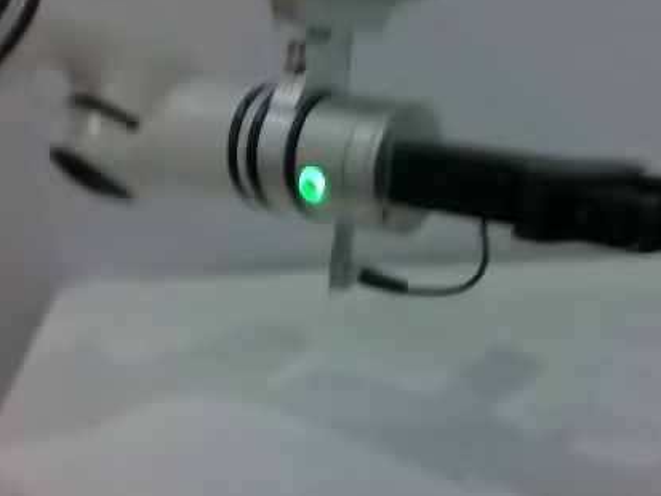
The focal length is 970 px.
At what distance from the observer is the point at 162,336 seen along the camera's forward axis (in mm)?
670

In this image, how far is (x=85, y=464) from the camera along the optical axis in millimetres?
531

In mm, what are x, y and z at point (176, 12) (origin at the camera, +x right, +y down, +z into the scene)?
(-103, -159, 679)

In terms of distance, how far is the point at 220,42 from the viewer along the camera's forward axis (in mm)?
691

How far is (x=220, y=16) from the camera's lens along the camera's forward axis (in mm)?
683

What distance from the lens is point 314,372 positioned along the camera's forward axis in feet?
2.04

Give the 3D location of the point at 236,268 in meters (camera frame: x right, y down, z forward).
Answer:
(-0.074, 0.016, 0.764)

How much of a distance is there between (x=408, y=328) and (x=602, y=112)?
23.6cm

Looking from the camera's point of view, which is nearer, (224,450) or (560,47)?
(224,450)

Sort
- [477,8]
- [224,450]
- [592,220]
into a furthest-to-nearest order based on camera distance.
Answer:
[477,8]
[224,450]
[592,220]

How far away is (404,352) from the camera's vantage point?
64.4cm

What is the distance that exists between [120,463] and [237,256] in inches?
10.12

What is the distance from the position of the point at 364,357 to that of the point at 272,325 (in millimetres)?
79

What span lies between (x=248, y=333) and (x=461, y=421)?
17.8 centimetres

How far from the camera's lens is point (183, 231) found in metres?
0.75

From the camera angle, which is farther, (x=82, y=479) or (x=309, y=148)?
(x=82, y=479)

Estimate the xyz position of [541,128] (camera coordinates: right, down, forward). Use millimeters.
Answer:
(163, -92, 748)

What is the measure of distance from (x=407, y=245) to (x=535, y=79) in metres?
0.16

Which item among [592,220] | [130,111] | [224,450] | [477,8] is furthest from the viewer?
[477,8]

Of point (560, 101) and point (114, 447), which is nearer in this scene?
point (114, 447)

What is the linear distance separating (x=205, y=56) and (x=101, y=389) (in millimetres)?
244

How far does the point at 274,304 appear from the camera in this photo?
2.338 ft

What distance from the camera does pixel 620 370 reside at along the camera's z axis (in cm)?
61.8
